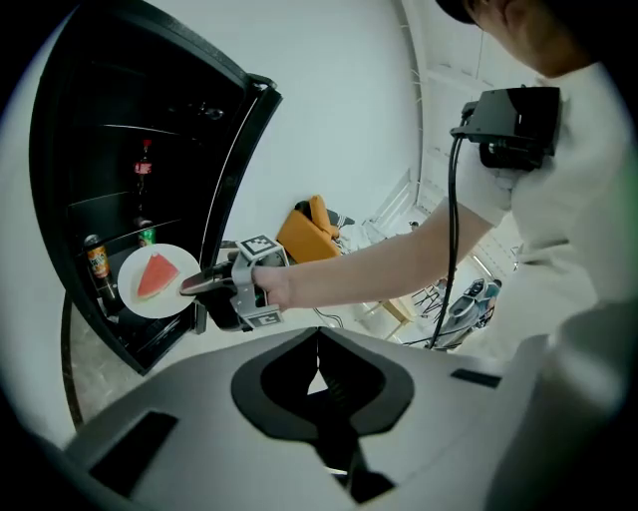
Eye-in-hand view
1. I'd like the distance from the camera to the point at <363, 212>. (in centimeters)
267.0 cm
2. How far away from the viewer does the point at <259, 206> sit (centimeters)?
116.7 cm
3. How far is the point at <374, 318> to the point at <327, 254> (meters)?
1.187 m
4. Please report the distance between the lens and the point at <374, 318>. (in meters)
1.828 m
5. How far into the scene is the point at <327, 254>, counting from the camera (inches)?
51.5 in
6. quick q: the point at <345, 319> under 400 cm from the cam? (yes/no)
yes
